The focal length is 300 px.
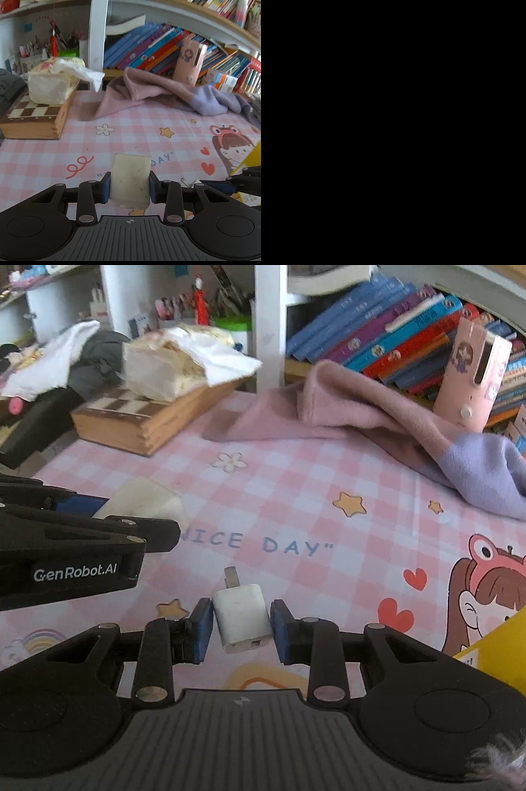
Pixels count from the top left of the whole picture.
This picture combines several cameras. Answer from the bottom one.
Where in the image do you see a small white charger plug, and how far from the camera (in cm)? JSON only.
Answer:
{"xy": [241, 623], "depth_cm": 12.4}

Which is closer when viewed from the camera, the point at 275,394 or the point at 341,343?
the point at 275,394

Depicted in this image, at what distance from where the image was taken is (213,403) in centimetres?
42.3

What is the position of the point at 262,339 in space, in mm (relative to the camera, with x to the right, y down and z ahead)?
(4, -277, 384)

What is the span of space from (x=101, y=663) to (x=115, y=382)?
1.823ft

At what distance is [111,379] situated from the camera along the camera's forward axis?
18.13 inches

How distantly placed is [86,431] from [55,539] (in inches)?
14.08

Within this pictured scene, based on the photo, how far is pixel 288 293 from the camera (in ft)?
1.136

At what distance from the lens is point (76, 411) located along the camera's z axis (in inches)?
13.36

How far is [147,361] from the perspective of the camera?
295 mm

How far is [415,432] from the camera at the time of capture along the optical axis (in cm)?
30.7

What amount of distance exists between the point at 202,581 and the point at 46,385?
0.489 m

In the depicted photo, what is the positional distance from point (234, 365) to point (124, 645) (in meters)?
0.305

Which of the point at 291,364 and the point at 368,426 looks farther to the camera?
the point at 291,364

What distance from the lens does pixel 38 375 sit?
39.5 centimetres

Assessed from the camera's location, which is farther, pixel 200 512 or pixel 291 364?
pixel 291 364

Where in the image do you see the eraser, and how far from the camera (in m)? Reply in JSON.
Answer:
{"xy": [144, 504], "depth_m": 0.157}

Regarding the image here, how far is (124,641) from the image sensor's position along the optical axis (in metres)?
0.081

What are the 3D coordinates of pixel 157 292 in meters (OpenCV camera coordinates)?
(-0.256, -0.609, 0.566)
